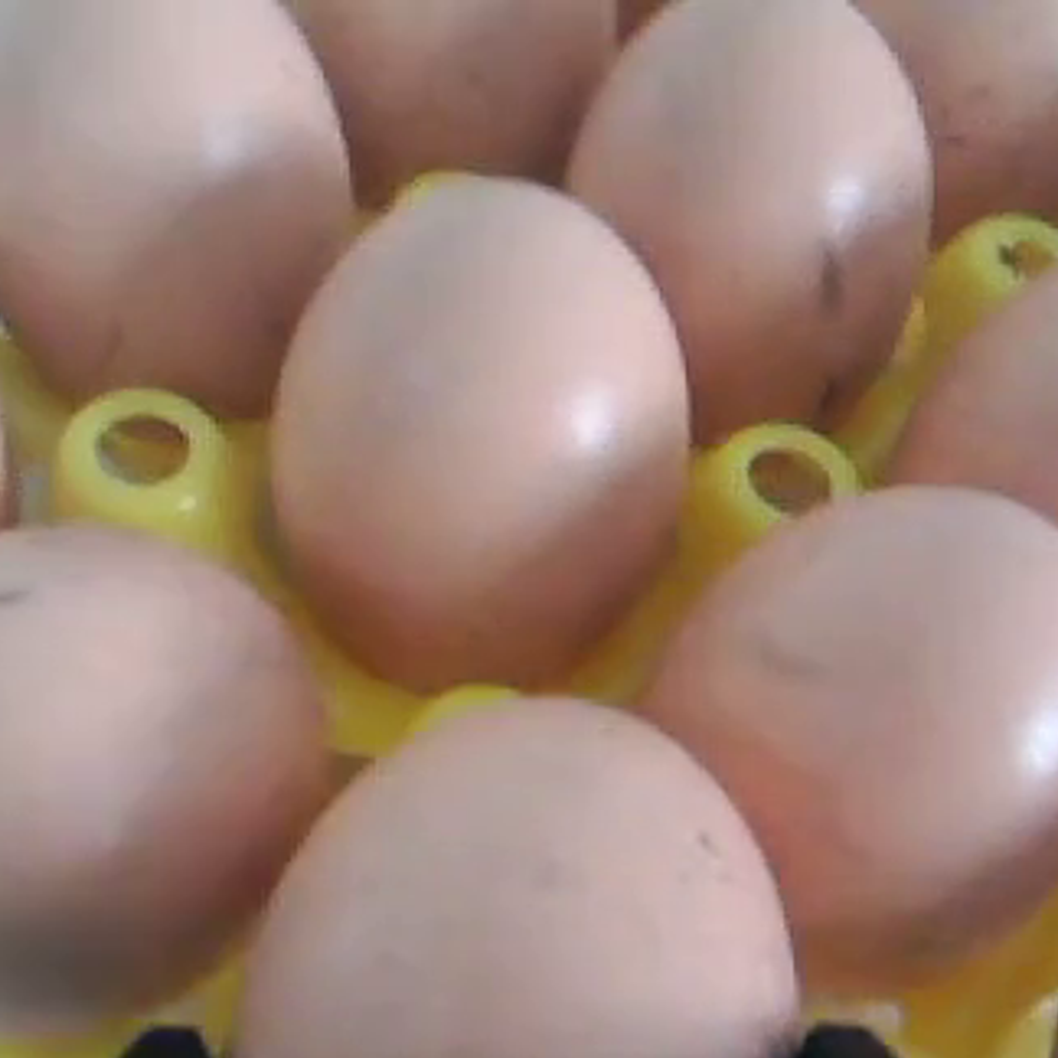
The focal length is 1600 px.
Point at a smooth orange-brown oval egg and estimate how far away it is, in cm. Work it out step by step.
Pixel: (478, 432)
Edges: (480, 177), (480, 680)
Size in pixels = 680 - 177 = 503 px
Real size ≈ 4.8 cm
Distance from the camera = focal length · real size / size in pixels = 1600 · 4.8 / 503 = 15.3 cm
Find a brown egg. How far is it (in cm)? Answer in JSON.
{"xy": [514, 1036], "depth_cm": 9.8}
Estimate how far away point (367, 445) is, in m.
0.147
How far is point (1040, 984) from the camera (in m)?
0.157
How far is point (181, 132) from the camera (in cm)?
16.4
